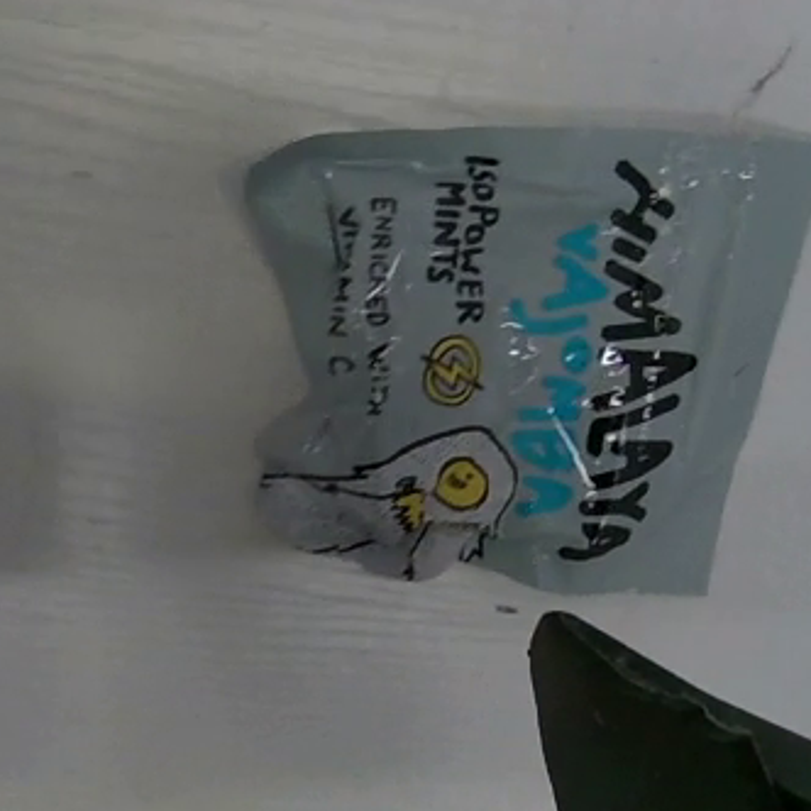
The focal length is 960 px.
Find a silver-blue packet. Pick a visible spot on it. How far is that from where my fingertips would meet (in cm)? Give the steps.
Where the fingertips would meet: at (253, 634), depth: about 14.9 cm
Silver-blue packet: at (533, 316), depth: about 17.0 cm
Ahead = object depth - fingertip depth = 17.0 - 14.9 = 2.1 cm
Right of the fingertips: about 4.9 cm
Down from the fingertips: about -5.4 cm
Total distance = sqrt(ahead^2 + right^2 + down^2) = sqrt(2.1^2 + 4.9^2 + (-5.4)^2) = 7.6 cm
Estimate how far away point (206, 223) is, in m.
0.170
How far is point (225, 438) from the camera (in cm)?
18.4
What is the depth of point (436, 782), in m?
0.214
